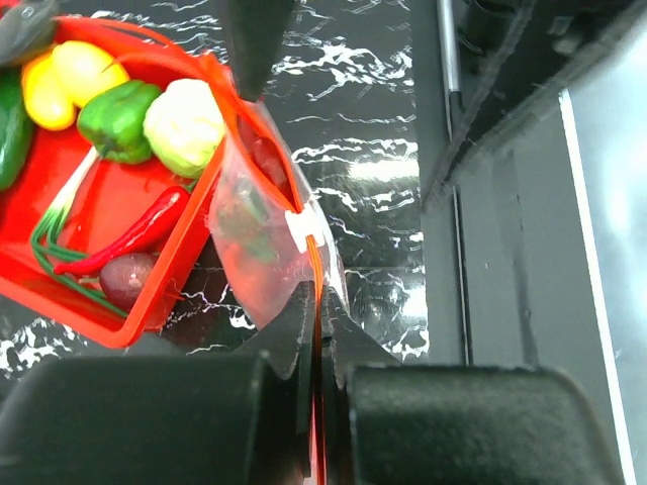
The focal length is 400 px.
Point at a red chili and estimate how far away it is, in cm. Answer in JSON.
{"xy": [158, 221], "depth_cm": 41.2}
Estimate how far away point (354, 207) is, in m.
0.431
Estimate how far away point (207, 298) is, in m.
0.422
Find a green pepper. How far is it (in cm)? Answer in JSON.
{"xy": [111, 120], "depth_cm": 40.2}
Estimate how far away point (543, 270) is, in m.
0.390
